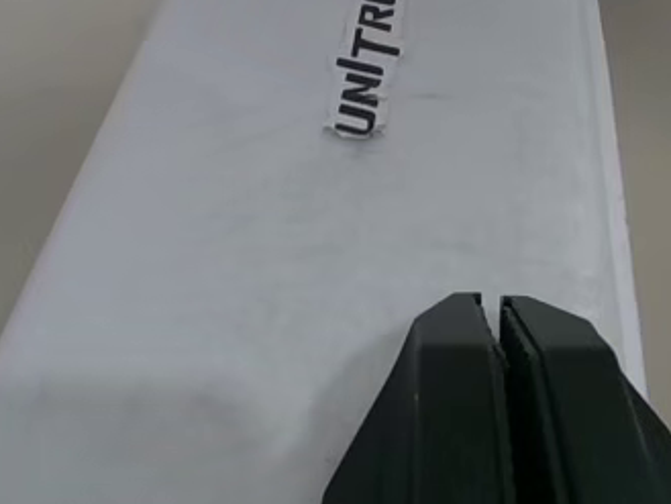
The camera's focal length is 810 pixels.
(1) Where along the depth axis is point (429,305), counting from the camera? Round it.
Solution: Approx. 0.10 metres.
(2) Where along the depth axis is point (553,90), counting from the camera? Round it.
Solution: Approx. 0.13 metres.
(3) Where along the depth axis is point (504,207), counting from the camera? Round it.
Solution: Approx. 0.11 metres.
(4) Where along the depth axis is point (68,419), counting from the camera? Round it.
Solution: Approx. 0.10 metres.
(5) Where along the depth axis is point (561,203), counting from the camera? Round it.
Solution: Approx. 0.11 metres.
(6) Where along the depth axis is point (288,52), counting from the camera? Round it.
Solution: Approx. 0.13 metres.
